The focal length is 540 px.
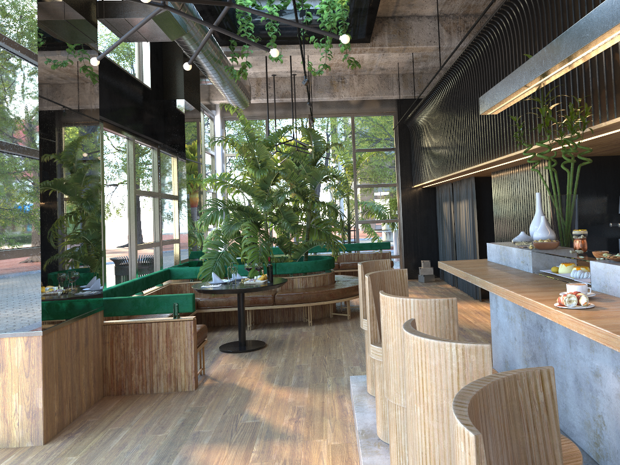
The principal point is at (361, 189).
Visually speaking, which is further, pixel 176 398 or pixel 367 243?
pixel 367 243

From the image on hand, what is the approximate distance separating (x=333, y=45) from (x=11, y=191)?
17.0 feet

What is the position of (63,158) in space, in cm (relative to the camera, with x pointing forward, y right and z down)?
(414, -229, -24)

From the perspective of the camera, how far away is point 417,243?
12.0 m

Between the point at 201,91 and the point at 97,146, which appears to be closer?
the point at 97,146

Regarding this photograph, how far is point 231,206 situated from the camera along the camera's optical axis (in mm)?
8259

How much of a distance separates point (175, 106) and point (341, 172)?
4.99 meters

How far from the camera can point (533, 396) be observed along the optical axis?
1236 mm

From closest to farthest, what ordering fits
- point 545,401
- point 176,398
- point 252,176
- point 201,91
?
point 545,401, point 176,398, point 252,176, point 201,91

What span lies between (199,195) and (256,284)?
2980mm

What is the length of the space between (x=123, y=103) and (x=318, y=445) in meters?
4.54

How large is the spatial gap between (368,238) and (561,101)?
8102 millimetres

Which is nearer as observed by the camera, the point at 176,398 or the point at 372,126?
the point at 176,398

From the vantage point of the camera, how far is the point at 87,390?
4387 mm

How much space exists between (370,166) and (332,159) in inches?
53.3

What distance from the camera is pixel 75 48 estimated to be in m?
4.42

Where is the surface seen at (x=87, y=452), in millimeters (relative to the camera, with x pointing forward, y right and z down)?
(3549, -1805, 1737)

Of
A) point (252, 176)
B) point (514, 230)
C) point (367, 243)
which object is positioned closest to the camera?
point (514, 230)

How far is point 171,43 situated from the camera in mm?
7857

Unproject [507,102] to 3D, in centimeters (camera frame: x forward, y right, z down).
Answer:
(418, 113, -68)

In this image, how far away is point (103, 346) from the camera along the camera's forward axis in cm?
472

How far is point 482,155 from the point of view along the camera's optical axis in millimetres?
6712

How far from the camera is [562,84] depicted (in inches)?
174
